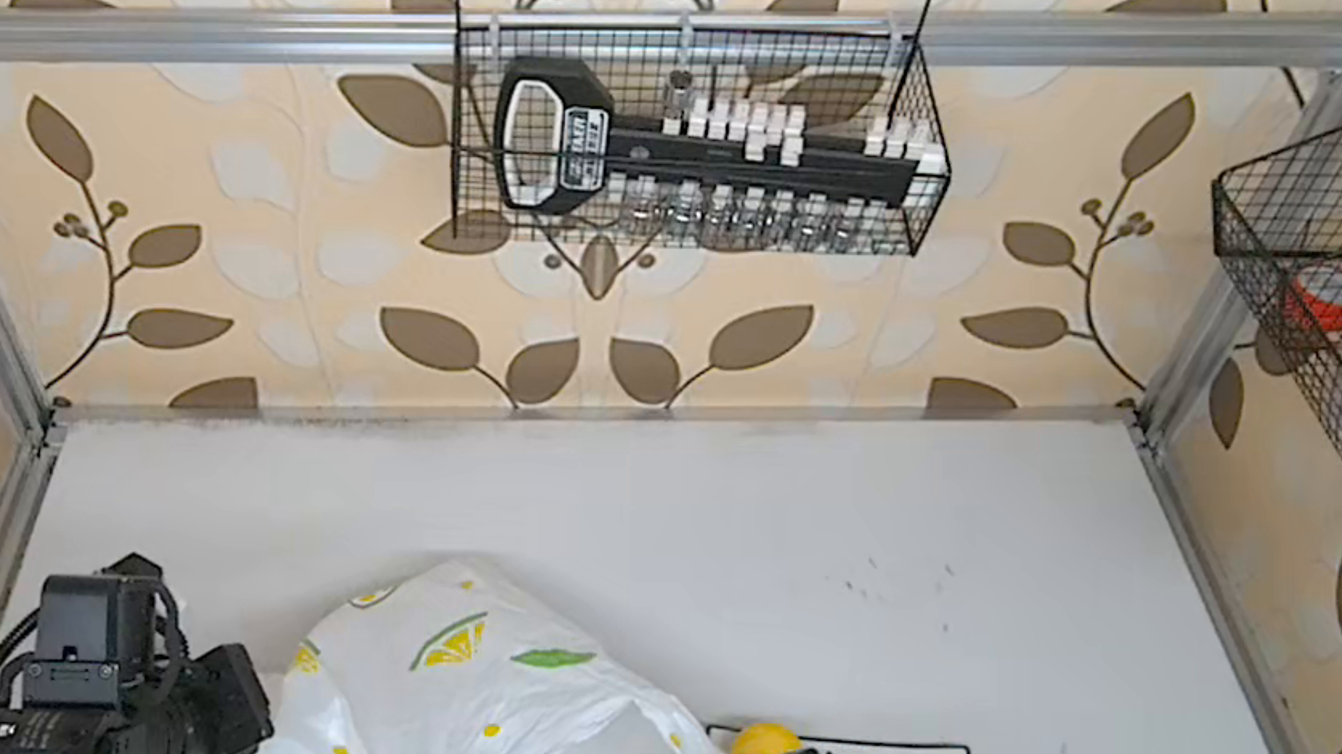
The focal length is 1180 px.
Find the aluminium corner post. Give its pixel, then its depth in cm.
(1204, 344), 117.1 cm
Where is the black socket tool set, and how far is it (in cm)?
(561, 148), 86.4 cm
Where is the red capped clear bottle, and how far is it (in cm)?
(1323, 299), 89.5 cm
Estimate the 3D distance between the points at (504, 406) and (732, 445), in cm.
24.6
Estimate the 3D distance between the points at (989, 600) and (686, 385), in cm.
37.2
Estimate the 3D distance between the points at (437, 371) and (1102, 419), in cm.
69.5
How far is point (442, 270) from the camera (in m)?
1.123
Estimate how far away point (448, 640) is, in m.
0.903
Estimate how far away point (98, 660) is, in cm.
61.4
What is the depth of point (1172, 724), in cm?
99.3
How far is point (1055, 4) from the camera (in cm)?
92.8
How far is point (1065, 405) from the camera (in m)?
1.263
